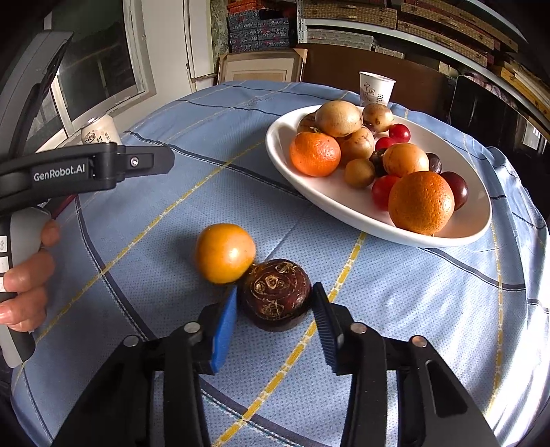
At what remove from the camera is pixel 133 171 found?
0.309ft

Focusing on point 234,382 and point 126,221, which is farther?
point 126,221

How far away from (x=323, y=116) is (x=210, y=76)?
1.588m

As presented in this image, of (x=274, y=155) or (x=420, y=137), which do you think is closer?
(x=274, y=155)

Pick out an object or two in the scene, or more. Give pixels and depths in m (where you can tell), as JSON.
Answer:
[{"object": "round yellow-orange fruit", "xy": [224, 253], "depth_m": 0.111}, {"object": "white oval plate", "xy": [275, 148], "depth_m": 0.181}, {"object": "dark brown water chestnut", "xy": [273, 301]}]

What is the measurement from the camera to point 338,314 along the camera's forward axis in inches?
3.48

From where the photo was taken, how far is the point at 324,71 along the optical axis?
936 mm

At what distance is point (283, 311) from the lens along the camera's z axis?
10.3 cm

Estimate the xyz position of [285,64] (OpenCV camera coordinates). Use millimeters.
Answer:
(54, -1019, 964)

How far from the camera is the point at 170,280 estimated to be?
13.6cm

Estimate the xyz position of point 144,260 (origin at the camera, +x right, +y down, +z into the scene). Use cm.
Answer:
(-10.7, 2.1, 14.7)

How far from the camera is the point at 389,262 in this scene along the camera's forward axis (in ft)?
0.457

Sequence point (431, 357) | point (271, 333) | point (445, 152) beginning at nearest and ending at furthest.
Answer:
1. point (431, 357)
2. point (271, 333)
3. point (445, 152)

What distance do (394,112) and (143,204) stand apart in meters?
0.476

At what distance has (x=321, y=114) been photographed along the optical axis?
0.528 ft

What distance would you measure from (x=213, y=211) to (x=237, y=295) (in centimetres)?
8.5

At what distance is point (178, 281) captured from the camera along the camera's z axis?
0.443 ft

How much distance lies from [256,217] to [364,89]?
13.77 inches
